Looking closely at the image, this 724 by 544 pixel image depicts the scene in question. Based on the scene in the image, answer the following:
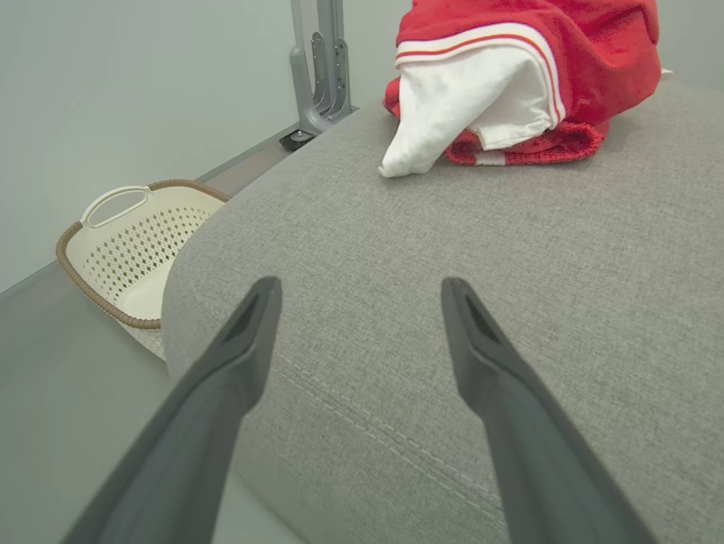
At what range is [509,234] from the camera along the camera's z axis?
0.229m

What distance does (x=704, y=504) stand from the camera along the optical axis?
5.62 inches

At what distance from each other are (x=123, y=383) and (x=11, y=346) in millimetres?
177

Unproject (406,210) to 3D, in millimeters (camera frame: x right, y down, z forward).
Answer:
(27, -38, 249)

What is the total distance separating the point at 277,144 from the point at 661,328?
33.12 inches

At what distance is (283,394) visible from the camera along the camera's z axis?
0.203m

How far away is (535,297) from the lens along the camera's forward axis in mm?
201

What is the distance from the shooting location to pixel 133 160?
2.049 feet

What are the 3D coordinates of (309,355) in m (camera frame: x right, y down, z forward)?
(-0.026, 0.041, 0.200)

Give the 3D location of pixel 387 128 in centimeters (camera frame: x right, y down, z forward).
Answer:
(2.0, -11.2, 31.4)

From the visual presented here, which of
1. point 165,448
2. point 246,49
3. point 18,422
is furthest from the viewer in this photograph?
point 246,49

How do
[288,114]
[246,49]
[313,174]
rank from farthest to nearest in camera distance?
[288,114]
[246,49]
[313,174]

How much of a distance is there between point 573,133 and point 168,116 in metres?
0.614

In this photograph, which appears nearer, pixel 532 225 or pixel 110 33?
pixel 532 225

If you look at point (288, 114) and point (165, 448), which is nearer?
point (165, 448)

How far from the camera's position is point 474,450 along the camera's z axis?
0.165 metres

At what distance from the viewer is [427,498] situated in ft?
0.568

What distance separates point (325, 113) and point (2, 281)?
68.5cm

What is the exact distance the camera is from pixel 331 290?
0.216 metres

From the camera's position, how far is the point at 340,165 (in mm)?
287

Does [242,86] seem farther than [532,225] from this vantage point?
Yes

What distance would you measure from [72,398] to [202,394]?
0.496 meters

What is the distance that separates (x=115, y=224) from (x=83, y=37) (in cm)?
24.9
